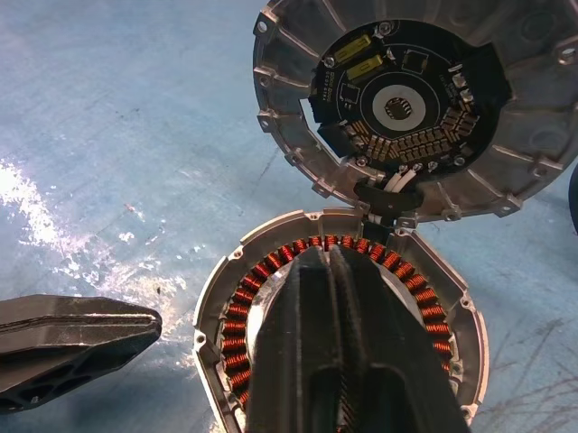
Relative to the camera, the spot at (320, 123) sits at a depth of twelve centimetres.
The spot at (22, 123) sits twenty-six centimetres from the camera.
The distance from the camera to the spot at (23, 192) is twenty-two centimetres.
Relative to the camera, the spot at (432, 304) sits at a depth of thirteen centimetres.
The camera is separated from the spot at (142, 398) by fourteen centimetres.
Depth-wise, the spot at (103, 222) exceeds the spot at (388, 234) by seven centimetres.
